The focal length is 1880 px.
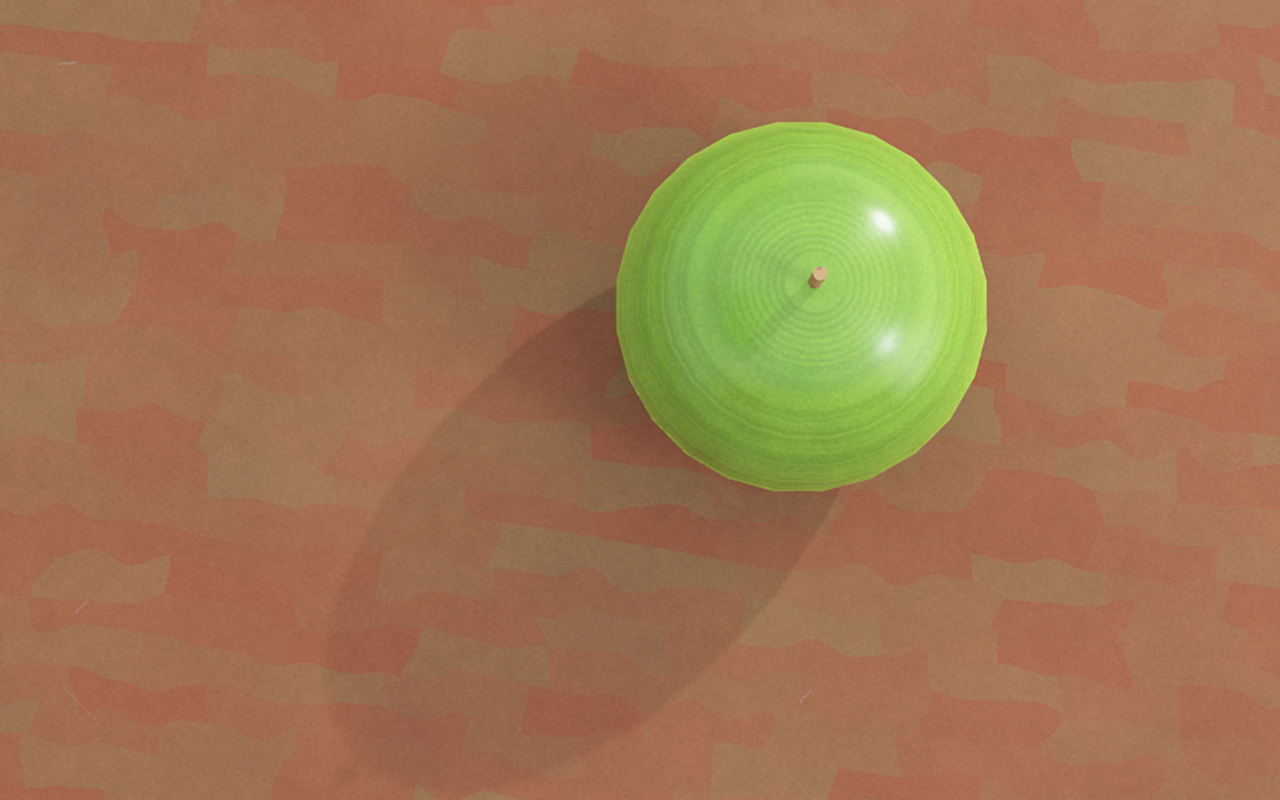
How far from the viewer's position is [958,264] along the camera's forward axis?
1.145 feet

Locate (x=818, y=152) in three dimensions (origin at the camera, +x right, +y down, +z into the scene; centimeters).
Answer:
(3.3, -4.6, 34.8)

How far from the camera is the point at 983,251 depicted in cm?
40.6

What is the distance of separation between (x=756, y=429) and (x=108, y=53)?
0.172 meters

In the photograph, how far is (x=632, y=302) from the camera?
1.169 ft

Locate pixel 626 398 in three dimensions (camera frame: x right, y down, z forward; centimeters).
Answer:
(-0.3, 0.0, 40.3)

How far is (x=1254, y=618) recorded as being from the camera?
15.71 inches

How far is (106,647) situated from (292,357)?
0.073 m

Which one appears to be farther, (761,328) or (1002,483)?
(1002,483)

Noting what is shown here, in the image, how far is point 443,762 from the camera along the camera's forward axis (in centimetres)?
39.7

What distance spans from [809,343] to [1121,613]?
11.0cm

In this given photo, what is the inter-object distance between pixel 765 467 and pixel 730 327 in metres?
0.030

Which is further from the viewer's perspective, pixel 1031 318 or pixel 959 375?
pixel 1031 318

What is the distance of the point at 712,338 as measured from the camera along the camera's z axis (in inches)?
13.46

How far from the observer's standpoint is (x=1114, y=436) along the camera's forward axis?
15.85 inches

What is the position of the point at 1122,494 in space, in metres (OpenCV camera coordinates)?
(0.103, 0.020, 0.401)

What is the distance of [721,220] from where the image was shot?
1.127 feet

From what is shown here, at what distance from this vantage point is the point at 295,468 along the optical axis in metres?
0.402

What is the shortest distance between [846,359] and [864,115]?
0.090m

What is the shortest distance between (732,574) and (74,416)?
0.145 meters

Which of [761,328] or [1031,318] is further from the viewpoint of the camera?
[1031,318]
